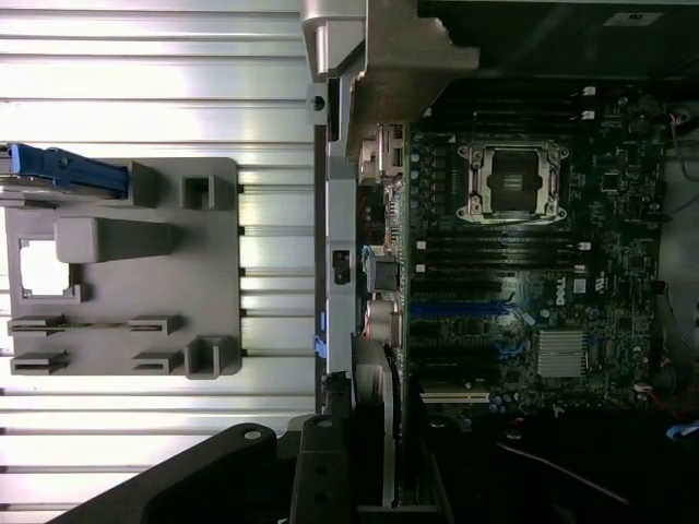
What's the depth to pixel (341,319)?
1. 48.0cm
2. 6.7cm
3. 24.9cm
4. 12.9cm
3
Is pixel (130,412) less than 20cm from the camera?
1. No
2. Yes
1
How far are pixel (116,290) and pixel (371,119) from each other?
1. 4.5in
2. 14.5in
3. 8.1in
2
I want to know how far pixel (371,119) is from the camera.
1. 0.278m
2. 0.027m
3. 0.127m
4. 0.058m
3
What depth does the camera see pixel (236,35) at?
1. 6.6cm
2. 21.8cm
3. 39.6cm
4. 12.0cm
3
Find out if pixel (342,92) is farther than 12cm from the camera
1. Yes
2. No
1
